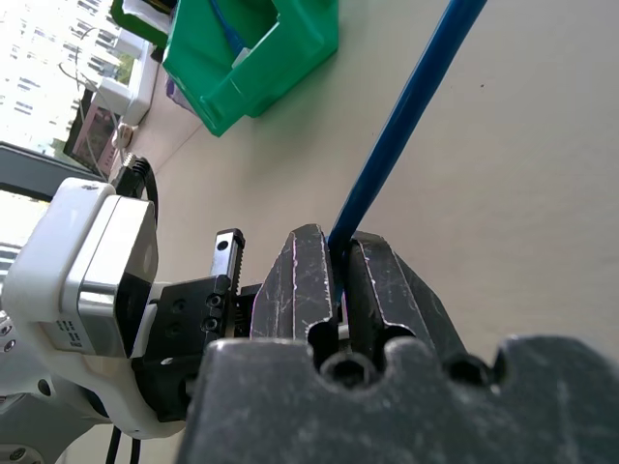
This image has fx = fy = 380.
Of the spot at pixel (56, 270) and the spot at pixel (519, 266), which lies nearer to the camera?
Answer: The spot at pixel (56, 270)
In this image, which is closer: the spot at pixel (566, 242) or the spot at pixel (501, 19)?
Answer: The spot at pixel (566, 242)
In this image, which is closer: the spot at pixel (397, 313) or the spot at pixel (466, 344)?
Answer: The spot at pixel (397, 313)
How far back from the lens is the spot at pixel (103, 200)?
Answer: 11.1 cm
